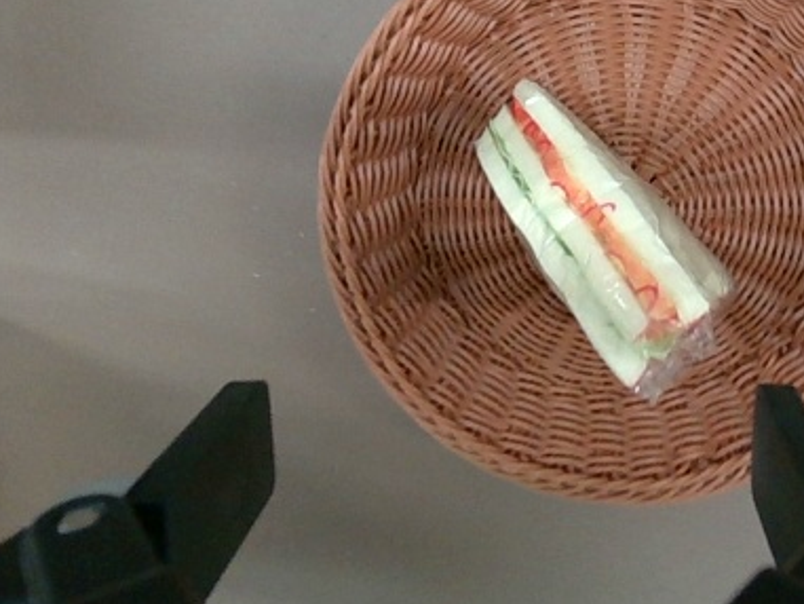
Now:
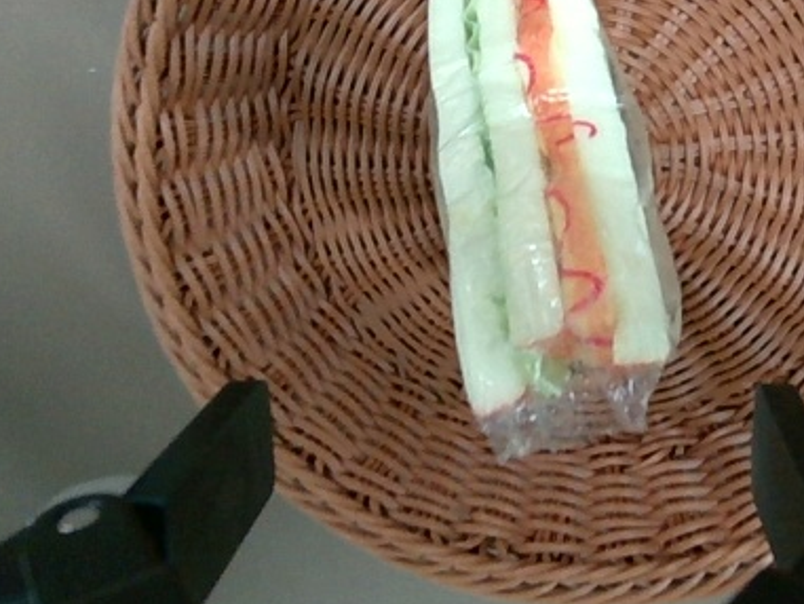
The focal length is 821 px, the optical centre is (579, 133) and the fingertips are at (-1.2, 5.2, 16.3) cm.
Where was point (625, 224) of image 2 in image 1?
[653, 250]
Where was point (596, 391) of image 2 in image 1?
[679, 346]
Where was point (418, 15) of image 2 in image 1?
[484, 179]
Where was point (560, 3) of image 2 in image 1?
[558, 139]
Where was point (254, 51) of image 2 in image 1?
[402, 250]
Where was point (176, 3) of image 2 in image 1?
[350, 250]
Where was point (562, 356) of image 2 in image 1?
[657, 335]
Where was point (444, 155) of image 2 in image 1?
[542, 260]
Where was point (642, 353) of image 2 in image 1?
[695, 313]
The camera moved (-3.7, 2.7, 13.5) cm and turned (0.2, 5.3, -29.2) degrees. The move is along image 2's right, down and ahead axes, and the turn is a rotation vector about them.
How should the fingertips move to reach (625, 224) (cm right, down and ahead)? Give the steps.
In image 1: (653, 250)
Lens distortion: small
With the camera's turn undone = (653, 250) rotated by (-0.2, -5.3, 29.2) degrees = (513, 255)
Shift in x = 513 - 625 = -112 px
Pixels from centre = 513 - 579 = -66 px
Depth = (focal length × move right - pixels from centre × move ahead) / shift = (821 × (-3.7) - (-66) × 13.5) / (-112) = (-3037.7 - (-891)) / (-112) = -2146.7 / (-112) = 19.2 cm
Right of the camera = (x - centre x) × depth / focal length = (625 - 579) × 19.2 / 821 = 1.1 cm
Down from the camera = (y - centre y) × depth / focal length = (224 - 133) × 19.2 / 821 = 2.1 cm
From the fingertips = (right, down, depth) - fingertips = (1.1, 2.1, 19.2) - (-1.2, 5.2, 16.3) = (2.3, -3.1, 2.9) cm
If I closed now, would that point be between the fingertips? no
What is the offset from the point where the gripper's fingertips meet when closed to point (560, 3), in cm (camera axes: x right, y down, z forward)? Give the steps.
In image 1: (558, 139)
Lens distortion: small
With the camera's turn undone = (558, 139) rotated by (-0.2, -5.3, 29.2) degrees = (484, 112)
Shift in y = 112 - 3 = 109 px
Pixels from centre = 112 - 133 = -21 px
Depth = (focal length × move down - pixels from centre × move ahead) / shift = (821 × 2.7 - (-21) × 13.5) / 109 = (2216.7 - (-283.5)) / 109 = 2500.2 / 109 = 22.9 cm
Right of the camera = (x - centre x) × depth / focal length = (560 - 579) × 22.9 / 821 = -0.5 cm
Down from the camera = (y - centre y) × depth / focal length = (3 - 133) × 22.9 / 821 = -3.6 cm
From the fingertips = (right, down, depth) - fingertips = (-0.5, -3.6, 22.9) - (-1.2, 5.2, 16.3) = (0.7, -8.8, 6.6) cm
If I closed now, would that point be between the fingertips? no
